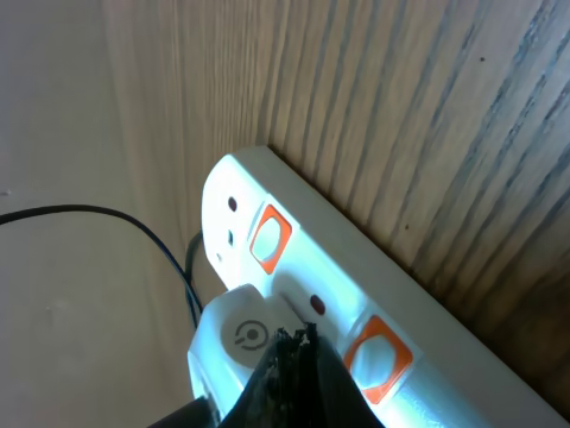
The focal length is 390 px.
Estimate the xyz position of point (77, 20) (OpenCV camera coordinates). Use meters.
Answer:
(-0.173, -0.162, 0.332)

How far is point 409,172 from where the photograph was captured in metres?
0.105

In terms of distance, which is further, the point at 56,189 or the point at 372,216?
the point at 56,189

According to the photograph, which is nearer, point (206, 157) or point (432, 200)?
point (432, 200)

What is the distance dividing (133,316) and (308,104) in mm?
572

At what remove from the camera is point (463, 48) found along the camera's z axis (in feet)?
0.270

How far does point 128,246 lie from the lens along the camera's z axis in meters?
0.519

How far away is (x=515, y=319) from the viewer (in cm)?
9.0

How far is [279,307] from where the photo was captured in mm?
122

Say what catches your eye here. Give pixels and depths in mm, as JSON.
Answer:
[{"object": "plug", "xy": [245, 339], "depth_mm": 111}, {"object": "strip", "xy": [455, 356], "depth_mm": 95}, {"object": "orange switch", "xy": [379, 354], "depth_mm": 103}]

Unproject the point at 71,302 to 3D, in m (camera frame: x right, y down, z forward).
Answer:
(-0.282, 0.118, 0.528)

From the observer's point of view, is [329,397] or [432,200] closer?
[329,397]

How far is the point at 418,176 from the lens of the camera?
103 mm

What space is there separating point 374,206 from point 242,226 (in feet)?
0.174

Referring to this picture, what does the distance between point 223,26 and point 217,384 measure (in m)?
0.143

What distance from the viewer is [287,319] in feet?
0.391

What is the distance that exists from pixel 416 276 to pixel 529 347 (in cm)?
3.4

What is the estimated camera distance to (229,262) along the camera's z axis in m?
0.171
